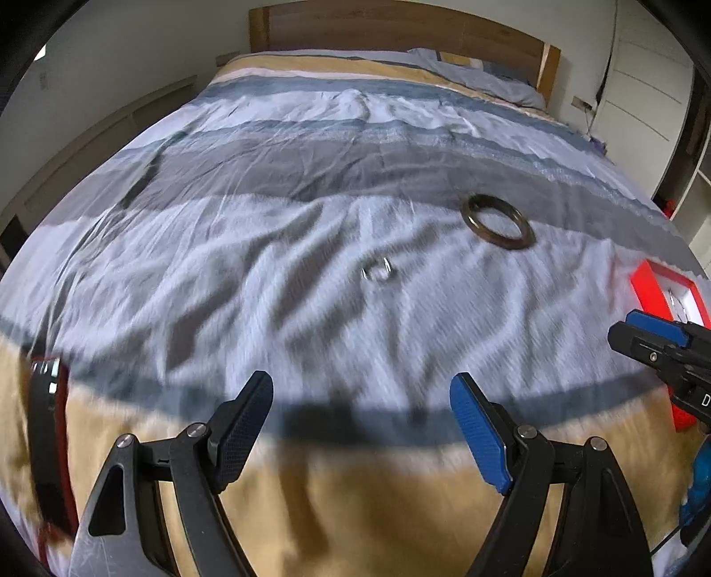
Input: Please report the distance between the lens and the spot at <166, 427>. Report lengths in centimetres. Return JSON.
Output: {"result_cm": 11}
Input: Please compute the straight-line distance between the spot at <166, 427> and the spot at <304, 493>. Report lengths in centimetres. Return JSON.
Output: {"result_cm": 8}
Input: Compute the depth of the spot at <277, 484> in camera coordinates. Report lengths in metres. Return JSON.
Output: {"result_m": 0.10}
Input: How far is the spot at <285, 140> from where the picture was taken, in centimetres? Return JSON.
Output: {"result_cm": 32}
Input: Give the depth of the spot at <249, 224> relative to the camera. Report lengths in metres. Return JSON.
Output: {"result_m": 0.20}
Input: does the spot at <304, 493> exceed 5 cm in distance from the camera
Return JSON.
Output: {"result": true}
